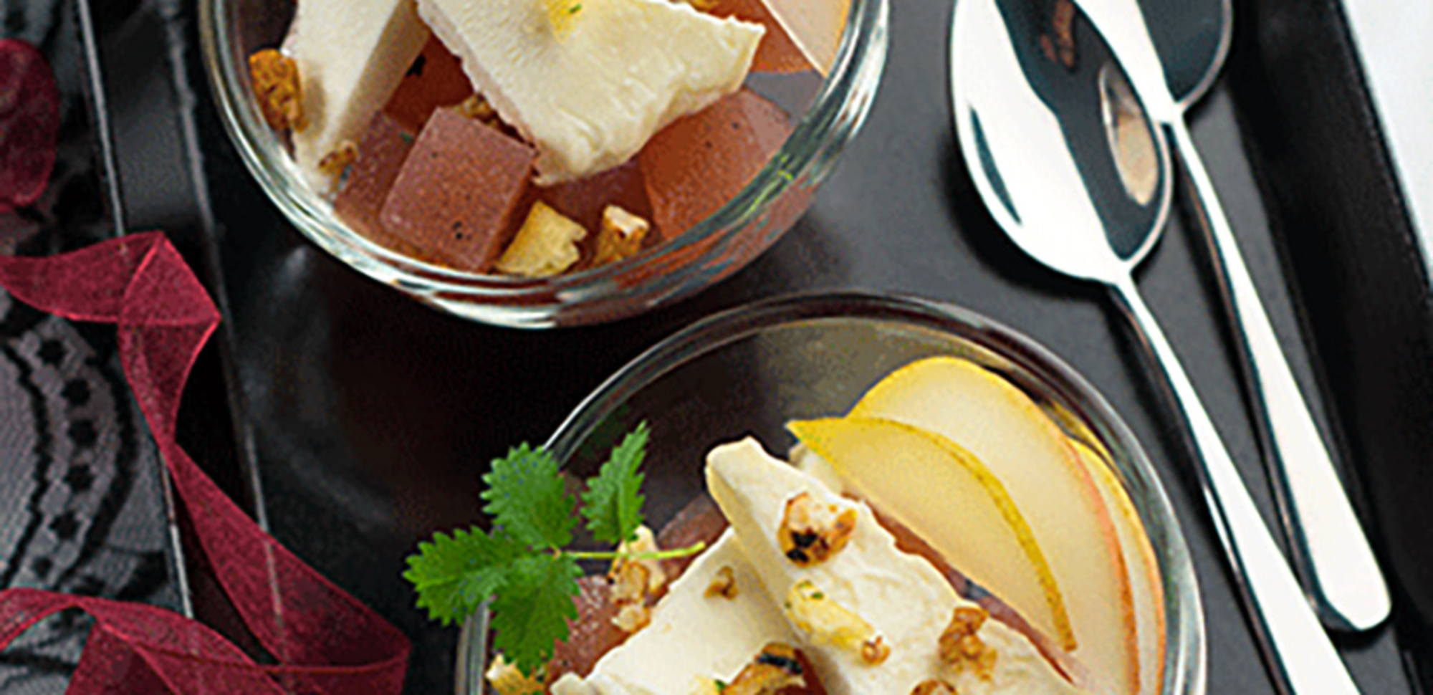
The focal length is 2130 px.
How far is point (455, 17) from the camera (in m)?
0.310
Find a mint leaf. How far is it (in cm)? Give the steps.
Pixel: (617, 491)
Edge pixels: (602, 540), (639, 424)
Span in the image = √((639 − 602)² + (540 − 424)²) = 122 px
Actual span ≈ 1.7 cm
Distance from the camera = focal length × actual span ÷ span in the image = 2130 × 1.7 ÷ 122 = 29.7 cm
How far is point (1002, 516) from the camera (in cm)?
29.9
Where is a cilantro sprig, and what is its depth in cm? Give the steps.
Pixel: (532, 549)
Edge pixels: (440, 620), (646, 443)
Span in the image = √((646 − 440)² + (620 − 443)²) = 272 px
Actual span ≈ 3.9 cm
Distance from the camera = focal length × actual span ÷ span in the image = 2130 × 3.9 ÷ 272 = 30.5 cm
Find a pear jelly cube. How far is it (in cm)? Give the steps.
Pixel: (458, 192)
Edge pixels: (431, 259), (486, 126)
Span in the image = √((486 − 431)² + (259 − 126)²) = 144 px
Actual span ≈ 2.1 cm
Distance from the camera = focal length × actual span ÷ span in the image = 2130 × 2.1 ÷ 144 = 31.1 cm
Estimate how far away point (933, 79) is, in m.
0.353
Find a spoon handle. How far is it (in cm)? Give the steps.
Pixel: (1290, 434)
Edge pixels: (1178, 120), (1363, 628)
Span in the image = √((1363 − 1178)² + (628 − 120)²) = 541 px
Actual span ≈ 8.3 cm
Distance from the camera = focal length × actual span ÷ span in the image = 2130 × 8.3 ÷ 541 = 32.7 cm
